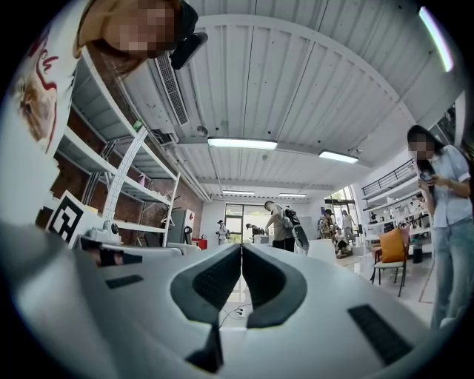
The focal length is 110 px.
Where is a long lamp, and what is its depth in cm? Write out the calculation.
Position in the image: (248, 143)
Opposite edges: (207, 141), (277, 145)
Size in pixels = √((277 − 207)² + (145 − 141)²) = 70 px
Actual size ≈ 123.7 cm
Distance from the camera = focal length × actual size / size in pixels = 110 × 123.7 / 70 = 194.4 cm
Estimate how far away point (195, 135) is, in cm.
220.6
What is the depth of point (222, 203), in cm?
564.8
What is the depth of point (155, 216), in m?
2.099
